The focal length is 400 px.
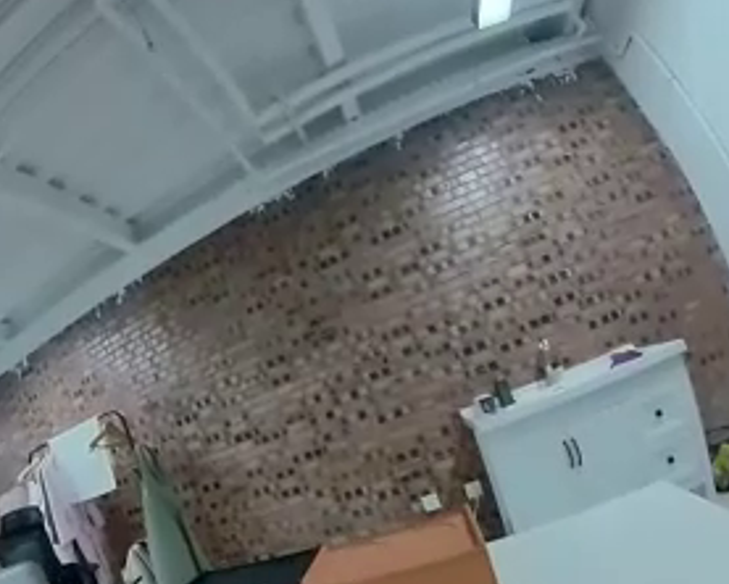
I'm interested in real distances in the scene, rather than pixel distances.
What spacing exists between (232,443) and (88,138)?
198.4cm

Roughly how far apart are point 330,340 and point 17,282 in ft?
8.25

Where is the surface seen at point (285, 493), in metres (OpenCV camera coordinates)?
(-0.437, 1.174, 2.097)

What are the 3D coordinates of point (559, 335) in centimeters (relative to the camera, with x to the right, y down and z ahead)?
(104.0, 19.3, 211.0)

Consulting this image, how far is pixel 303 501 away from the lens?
2.07m

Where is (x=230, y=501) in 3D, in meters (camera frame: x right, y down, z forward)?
(-0.809, 1.284, 2.127)

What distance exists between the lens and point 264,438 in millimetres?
2191

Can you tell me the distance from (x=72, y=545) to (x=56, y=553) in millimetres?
115

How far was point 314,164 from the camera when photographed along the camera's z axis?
97.66 inches

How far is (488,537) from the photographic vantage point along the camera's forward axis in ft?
6.20

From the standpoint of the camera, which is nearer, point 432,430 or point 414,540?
point 414,540

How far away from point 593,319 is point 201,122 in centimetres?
242.5

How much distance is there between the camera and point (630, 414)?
1.56 metres

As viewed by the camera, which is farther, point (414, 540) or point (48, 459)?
point (48, 459)

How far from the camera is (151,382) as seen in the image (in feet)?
7.81

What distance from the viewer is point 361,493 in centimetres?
204.5

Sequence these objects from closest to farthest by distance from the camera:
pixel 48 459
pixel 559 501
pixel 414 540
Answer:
pixel 414 540
pixel 559 501
pixel 48 459

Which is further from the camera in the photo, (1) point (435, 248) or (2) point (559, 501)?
(1) point (435, 248)

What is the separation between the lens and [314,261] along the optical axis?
238.8cm

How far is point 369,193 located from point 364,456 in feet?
4.99

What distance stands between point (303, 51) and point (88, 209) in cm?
162.3

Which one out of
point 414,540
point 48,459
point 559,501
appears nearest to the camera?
point 414,540

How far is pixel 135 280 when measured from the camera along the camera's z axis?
2573mm
